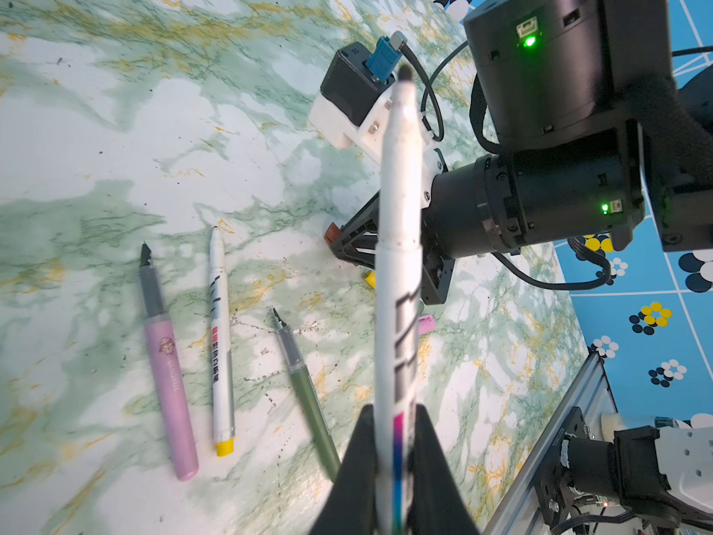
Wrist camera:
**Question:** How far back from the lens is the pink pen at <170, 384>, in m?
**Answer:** It's about 0.180m away.

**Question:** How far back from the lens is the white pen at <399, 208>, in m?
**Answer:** It's about 0.056m away.

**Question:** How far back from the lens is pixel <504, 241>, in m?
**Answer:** It's about 0.167m away.

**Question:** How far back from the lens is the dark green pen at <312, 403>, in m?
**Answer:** It's about 0.221m away.

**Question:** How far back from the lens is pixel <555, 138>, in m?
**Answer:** It's about 0.119m away.

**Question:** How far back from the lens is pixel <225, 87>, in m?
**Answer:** It's about 0.243m away.

